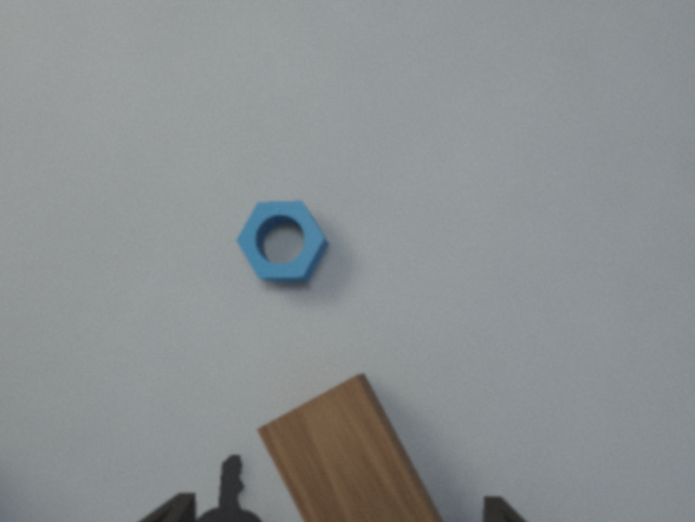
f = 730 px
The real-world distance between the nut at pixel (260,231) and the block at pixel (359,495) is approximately 4 inches.
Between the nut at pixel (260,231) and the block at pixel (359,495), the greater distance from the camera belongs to the nut.
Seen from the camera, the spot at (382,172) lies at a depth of 10 inches.
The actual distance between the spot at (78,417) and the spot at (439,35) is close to 7 inches.
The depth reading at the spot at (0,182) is 11 inches.
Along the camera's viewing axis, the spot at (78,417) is 10 inches out.
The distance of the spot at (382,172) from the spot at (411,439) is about 4 inches.
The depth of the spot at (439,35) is 10 inches.
